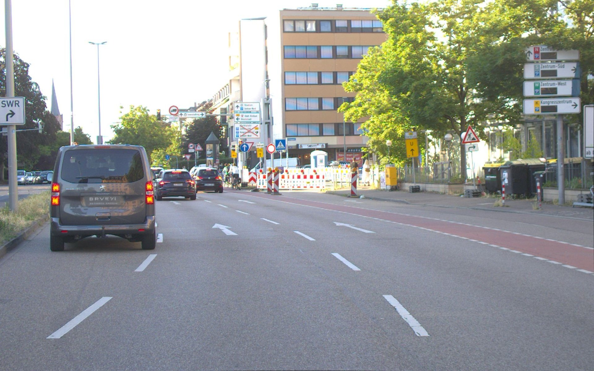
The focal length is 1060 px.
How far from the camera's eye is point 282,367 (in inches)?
314

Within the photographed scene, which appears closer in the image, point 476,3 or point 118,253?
point 118,253

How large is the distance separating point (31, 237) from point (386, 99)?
119 ft

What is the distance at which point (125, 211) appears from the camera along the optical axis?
1794 centimetres

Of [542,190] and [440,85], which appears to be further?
[440,85]

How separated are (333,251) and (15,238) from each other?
6.05 m

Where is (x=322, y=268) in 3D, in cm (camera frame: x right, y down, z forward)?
(40, 126, 1546)

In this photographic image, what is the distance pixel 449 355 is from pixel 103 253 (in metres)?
10.4

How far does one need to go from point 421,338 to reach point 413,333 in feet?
1.26

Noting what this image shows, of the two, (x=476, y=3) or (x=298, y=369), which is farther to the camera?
(x=476, y=3)

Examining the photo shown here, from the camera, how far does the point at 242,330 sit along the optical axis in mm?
9624

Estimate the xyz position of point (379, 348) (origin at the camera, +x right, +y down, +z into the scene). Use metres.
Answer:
(0.69, 1.37, 8.71)

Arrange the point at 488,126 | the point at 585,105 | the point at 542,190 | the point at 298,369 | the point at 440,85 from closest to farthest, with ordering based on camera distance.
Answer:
the point at 298,369 → the point at 585,105 → the point at 542,190 → the point at 440,85 → the point at 488,126

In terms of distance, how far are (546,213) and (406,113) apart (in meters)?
26.2

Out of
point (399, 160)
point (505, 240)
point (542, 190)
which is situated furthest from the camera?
point (399, 160)

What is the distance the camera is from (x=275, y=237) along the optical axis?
72.6 feet

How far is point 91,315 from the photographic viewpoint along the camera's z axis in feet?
35.0

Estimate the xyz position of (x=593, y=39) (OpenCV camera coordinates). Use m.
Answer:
(9.44, -4.49, 33.56)

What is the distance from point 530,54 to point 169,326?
25845 mm

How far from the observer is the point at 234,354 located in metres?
8.49

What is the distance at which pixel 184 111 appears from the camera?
7637cm

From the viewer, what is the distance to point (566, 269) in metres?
15.2

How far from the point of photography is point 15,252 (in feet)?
59.8
